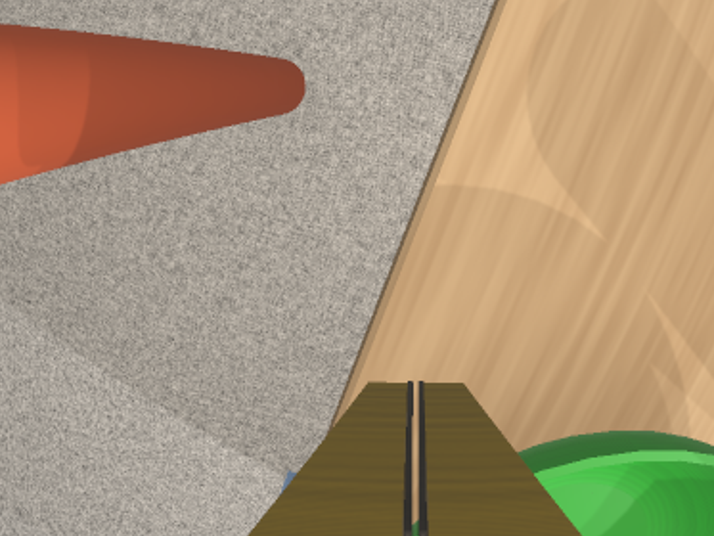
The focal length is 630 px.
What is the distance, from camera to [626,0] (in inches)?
5.95

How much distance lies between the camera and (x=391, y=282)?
184 millimetres

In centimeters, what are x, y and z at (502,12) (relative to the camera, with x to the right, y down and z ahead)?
(3.9, -6.9, 15.7)

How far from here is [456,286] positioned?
180mm

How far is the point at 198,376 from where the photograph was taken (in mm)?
1126

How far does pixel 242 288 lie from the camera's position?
1.064 m

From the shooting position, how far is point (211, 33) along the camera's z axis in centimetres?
94.8

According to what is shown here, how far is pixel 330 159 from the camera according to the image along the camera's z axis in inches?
38.74

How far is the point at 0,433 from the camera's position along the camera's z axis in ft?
4.083

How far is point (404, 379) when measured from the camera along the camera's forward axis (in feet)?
0.626
